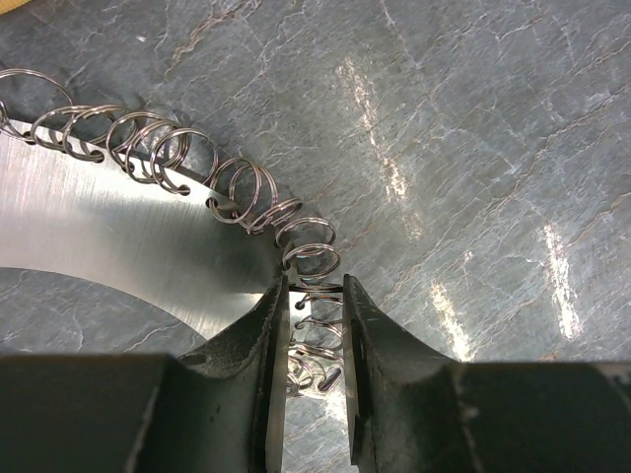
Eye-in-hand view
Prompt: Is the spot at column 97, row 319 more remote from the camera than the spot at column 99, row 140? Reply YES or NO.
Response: YES

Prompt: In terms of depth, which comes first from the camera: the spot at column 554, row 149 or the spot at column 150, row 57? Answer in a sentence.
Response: Weighing the spot at column 554, row 149 against the spot at column 150, row 57 for camera distance, the nearer is the spot at column 150, row 57.

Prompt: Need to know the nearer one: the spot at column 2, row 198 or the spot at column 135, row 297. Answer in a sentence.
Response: Weighing the spot at column 2, row 198 against the spot at column 135, row 297 for camera distance, the nearer is the spot at column 2, row 198.

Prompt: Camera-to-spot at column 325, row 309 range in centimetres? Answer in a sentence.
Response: Relative to the camera, the spot at column 325, row 309 sits at a depth of 17 centimeters.

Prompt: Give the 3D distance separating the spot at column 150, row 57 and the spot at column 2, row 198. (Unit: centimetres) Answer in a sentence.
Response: From the spot at column 150, row 57 to the spot at column 2, row 198 it is 7 centimeters.

